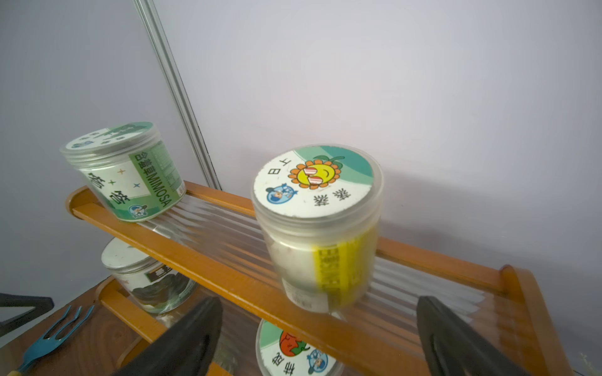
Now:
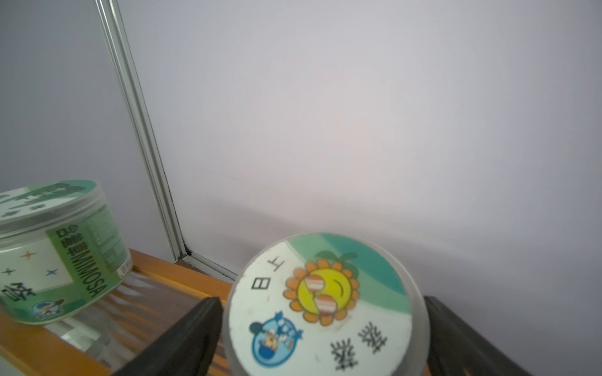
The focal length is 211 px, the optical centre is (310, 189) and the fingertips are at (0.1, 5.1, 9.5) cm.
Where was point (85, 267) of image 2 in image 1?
[156, 184]
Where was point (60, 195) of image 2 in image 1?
[131, 131]
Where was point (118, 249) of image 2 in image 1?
[175, 175]
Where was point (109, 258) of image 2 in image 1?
[170, 180]
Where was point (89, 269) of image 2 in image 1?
[158, 186]
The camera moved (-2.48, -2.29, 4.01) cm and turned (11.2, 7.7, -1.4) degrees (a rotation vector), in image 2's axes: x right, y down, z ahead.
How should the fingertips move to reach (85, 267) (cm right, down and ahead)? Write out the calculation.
In image 1: (156, 184)
Lens distortion: small, but non-square pixels can throw off triangulation
Depth by eye ~ 15.8 cm
Right of the camera ~ -16.9 cm
Down from the camera ~ 5.4 cm
From the fingertips = (right, down, depth) - fingertips = (-16.9, 5.4, 15.8) - (0.1, 5.1, 9.5) = (-17.0, 0.3, 6.3) cm
If I closed now, would that point be between the fingertips? no
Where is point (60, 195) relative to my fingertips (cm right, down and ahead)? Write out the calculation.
In image 1: (131, 131)
Lens distortion: small, but non-square pixels can throw off triangulation
Depth by eye ~ 14.7 cm
Right of the camera = (x - centre x) * depth / focal length = (60 - 310) * 14.7 / 211 = -17.4 cm
Down from the camera = (y - centre y) * depth / focal length = (195 - 189) * 14.7 / 211 = 0.4 cm
From the fingertips = (right, down, depth) - fingertips = (-17.4, 0.4, 14.7) - (0.1, 5.1, 9.5) = (-17.5, -4.7, 5.2) cm
If I closed now, would that point be between the fingertips? no
